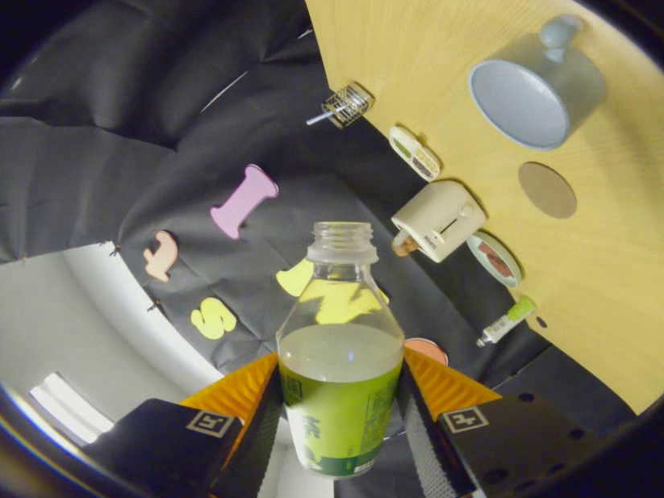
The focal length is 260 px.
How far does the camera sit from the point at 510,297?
30.93 inches

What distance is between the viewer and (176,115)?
2.297 feet

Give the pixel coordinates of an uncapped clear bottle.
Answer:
[341,351]

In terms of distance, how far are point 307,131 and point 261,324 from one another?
0.90 m

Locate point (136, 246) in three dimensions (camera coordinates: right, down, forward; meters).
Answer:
(-1.062, -0.007, 1.113)

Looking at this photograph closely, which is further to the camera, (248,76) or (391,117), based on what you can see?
(248,76)

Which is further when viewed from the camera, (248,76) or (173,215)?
(173,215)

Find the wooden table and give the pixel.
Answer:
[625,286]

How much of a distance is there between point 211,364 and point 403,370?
150.9 centimetres

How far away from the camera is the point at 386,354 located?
9.9cm

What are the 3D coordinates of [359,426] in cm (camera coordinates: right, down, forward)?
(1.2, 9.8, 9.5)

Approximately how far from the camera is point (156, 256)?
109.6 cm

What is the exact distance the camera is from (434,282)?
2.769 feet

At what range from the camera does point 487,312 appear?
0.82 m

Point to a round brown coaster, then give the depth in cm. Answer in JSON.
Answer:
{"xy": [547, 190], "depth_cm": 27.5}

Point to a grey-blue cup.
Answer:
(535,93)

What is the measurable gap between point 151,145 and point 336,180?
0.75 meters

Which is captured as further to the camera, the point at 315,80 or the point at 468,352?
the point at 468,352

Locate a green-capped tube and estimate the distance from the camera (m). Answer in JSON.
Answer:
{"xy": [506, 320], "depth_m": 0.655}

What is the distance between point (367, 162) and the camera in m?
0.78

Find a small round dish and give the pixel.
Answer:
(494,259)

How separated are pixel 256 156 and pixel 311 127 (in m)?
0.23

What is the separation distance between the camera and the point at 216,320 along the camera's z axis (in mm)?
1121
